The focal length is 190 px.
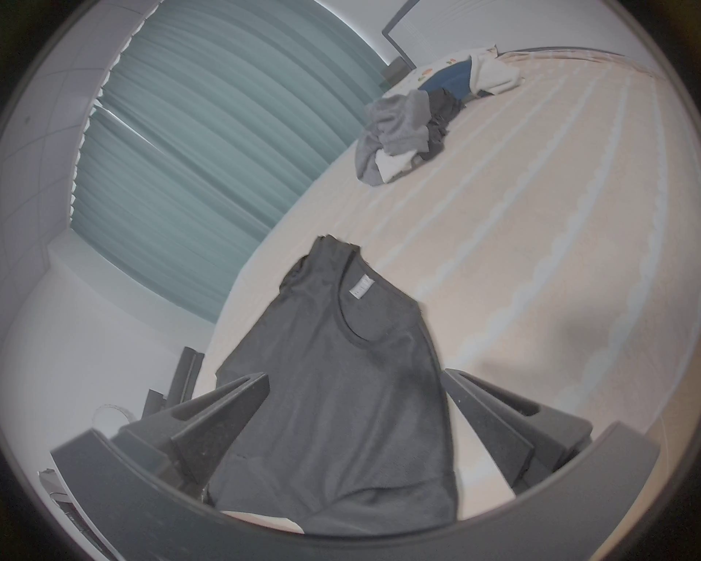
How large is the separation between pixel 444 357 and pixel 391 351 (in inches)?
2.01

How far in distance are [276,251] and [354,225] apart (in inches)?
19.19

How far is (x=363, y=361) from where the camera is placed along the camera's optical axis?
0.188m

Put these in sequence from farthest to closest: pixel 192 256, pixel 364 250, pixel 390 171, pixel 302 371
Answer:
1. pixel 192 256
2. pixel 390 171
3. pixel 364 250
4. pixel 302 371

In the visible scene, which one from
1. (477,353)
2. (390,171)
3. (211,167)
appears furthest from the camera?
(211,167)

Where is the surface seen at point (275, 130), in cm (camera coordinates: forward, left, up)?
(116.5, 57.5, 115.3)

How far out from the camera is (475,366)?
11.8 cm

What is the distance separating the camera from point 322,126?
4.015ft

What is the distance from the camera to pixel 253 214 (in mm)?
1527

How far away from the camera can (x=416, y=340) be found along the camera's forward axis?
6.37 inches

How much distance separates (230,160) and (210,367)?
149.3 centimetres

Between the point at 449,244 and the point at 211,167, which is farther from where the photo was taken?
the point at 211,167

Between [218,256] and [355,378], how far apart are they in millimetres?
2053

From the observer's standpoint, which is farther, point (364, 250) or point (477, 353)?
point (364, 250)

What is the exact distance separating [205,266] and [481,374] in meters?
2.309

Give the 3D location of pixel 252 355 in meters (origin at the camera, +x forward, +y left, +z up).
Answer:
(0.379, 0.218, -0.169)

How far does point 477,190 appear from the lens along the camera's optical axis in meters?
0.198

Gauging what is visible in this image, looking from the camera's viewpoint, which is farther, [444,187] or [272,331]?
[272,331]

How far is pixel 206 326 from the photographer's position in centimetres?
209.0

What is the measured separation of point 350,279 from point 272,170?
153.3cm

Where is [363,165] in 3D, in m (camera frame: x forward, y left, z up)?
(0.427, -0.034, 0.285)

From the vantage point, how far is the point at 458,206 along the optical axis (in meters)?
0.208

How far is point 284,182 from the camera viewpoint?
142.9 cm
